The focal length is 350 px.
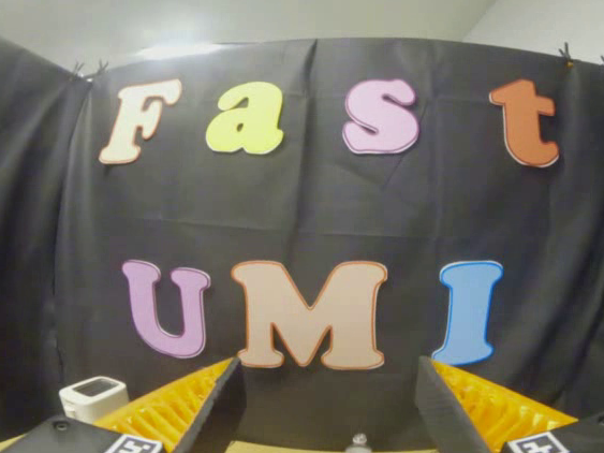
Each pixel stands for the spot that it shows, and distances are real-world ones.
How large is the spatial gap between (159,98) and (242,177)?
0.425 m

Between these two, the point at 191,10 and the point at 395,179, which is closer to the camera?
the point at 395,179

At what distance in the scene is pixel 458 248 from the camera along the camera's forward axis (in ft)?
2.408

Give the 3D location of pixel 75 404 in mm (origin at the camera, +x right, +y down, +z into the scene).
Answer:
(-598, 516, 627)

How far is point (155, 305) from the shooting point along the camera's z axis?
2.735 ft

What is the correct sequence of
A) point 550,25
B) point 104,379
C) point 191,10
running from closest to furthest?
point 104,379 < point 550,25 < point 191,10

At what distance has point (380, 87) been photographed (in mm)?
832

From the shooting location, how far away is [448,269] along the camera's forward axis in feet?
2.407

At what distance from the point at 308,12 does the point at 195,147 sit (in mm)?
1646

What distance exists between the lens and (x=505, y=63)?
0.778 m

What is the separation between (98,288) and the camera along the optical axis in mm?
877

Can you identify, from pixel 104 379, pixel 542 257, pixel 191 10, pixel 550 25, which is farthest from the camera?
pixel 191 10

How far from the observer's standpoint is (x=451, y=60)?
0.813m

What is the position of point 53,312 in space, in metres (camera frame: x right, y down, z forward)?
(-0.833, 0.325, 0.888)

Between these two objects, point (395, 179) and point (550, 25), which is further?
point (550, 25)

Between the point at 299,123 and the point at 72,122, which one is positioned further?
the point at 72,122

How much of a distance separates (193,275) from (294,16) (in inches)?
78.06

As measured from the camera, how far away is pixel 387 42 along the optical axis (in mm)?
872

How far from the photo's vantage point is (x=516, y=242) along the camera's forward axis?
71.0 centimetres

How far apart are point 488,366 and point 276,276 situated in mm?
585

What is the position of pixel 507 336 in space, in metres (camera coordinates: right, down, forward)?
(0.495, 0.311, 0.693)

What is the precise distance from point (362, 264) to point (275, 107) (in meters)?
0.504

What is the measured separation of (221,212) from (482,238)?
0.635 metres
